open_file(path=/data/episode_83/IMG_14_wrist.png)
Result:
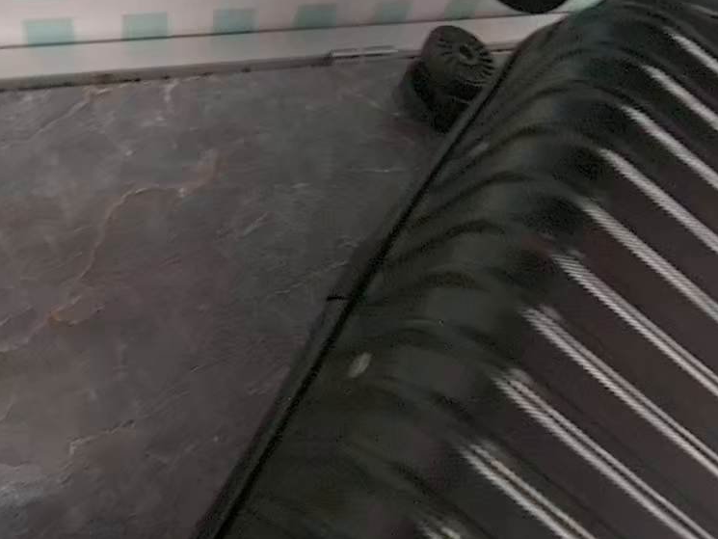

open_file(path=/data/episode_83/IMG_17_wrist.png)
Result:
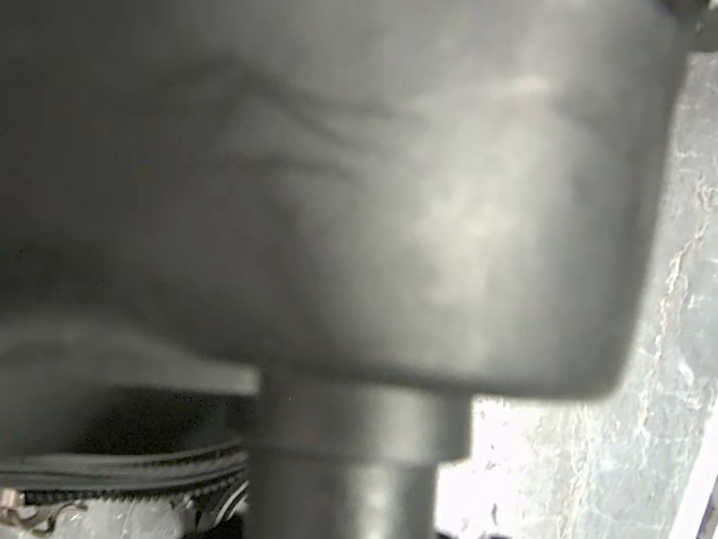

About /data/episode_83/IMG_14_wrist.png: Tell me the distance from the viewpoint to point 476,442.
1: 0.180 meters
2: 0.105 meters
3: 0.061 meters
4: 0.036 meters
1
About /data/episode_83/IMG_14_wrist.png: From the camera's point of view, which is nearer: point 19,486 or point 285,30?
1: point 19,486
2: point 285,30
1
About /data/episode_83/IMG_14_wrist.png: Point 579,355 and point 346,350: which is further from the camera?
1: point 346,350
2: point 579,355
1
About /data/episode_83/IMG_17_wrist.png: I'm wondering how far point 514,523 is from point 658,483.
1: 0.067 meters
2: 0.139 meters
1
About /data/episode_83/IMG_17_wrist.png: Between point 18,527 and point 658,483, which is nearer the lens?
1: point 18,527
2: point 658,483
1
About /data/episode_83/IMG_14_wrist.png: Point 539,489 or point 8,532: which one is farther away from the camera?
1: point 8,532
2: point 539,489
1
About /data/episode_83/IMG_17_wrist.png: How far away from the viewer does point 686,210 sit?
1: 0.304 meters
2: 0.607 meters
1
